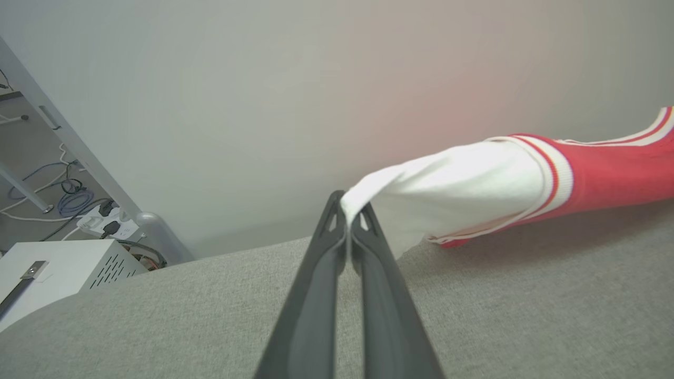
the point at (141, 314) depth estimate: 20 cm
the garment at pixel (606, 170) depth estimate: 16 cm
the point at (75, 339) depth estimate: 19 cm
the point at (213, 361) depth estimate: 16 cm
the point at (297, 141) depth estimate: 38 cm
